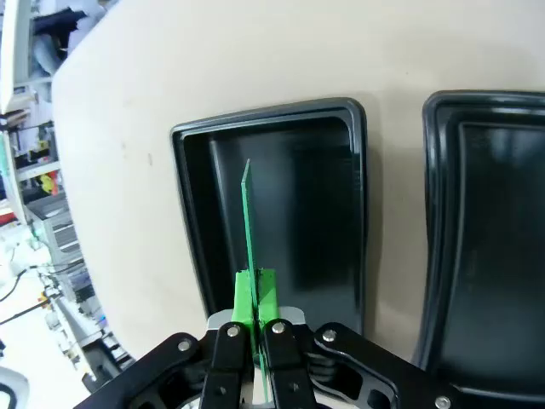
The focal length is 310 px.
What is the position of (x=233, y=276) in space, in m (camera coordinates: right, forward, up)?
(-0.033, 0.244, -0.053)

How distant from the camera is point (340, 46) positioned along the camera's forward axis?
14.6 cm

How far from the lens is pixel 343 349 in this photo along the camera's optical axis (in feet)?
0.30

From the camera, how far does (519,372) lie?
12.5cm

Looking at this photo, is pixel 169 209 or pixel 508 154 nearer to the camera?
pixel 508 154

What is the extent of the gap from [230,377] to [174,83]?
0.749 ft

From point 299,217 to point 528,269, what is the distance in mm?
140

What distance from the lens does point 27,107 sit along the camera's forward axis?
381.3cm

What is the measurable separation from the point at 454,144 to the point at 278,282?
0.15 m

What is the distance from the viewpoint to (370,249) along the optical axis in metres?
0.17

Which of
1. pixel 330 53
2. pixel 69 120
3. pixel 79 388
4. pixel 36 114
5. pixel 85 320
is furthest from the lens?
pixel 36 114

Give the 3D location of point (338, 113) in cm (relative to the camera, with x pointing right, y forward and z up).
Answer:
(2.9, 13.2, 4.4)

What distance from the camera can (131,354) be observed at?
1.816 feet

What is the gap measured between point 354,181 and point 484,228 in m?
0.07

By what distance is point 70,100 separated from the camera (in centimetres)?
39.0

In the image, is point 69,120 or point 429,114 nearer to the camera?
point 429,114

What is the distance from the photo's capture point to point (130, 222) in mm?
350

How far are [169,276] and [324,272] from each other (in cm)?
20.1

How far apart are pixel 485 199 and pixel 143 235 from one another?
0.33 m

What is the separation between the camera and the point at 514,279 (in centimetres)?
12.2

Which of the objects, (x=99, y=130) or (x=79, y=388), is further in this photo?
(x=79, y=388)

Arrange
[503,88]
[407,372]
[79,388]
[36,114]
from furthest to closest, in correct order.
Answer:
[36,114] > [79,388] > [503,88] > [407,372]

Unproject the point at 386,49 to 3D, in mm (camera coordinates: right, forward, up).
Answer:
(56, 133, 82)
